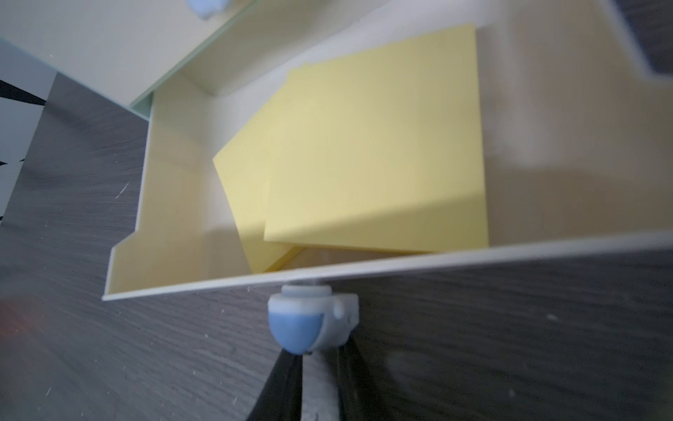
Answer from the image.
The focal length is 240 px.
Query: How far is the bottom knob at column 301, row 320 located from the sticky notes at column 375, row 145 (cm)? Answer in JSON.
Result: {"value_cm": 6}
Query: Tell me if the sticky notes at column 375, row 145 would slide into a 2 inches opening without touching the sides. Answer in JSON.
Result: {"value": false}
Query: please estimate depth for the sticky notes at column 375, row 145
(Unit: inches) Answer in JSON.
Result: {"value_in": 3}
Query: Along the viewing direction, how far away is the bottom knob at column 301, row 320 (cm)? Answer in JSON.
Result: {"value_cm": 7}
